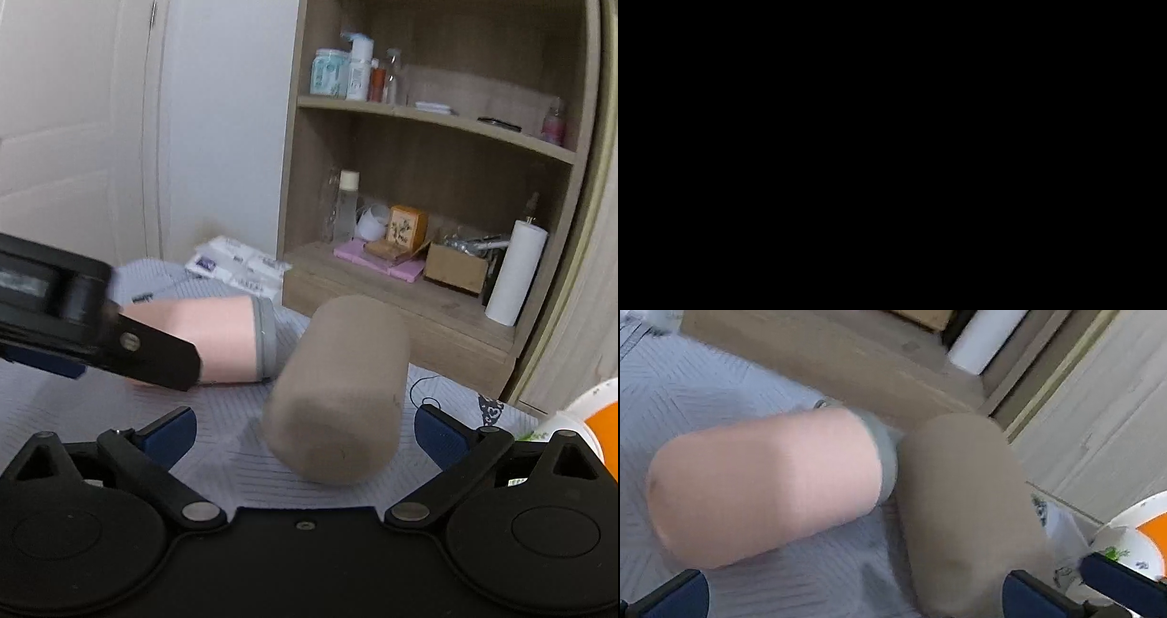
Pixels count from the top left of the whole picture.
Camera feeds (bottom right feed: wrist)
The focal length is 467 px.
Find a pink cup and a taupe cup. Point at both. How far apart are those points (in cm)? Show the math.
Pink cup: at (766, 486), depth ≈ 19.3 cm
Taupe cup: at (965, 517), depth ≈ 22.1 cm
Offset in the image plane ≈ 9.3 cm
Depth offset = 22.1 − 19.3 = 2.8 cm
Total distance = √(offset in the image plane² + depth offset²) = √(9.3² + 2.8²) = 9.7 cm
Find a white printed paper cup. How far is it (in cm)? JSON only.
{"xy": [1130, 542], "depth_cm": 28.2}
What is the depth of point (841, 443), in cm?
21.8
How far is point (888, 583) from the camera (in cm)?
25.0
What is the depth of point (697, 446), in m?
0.184
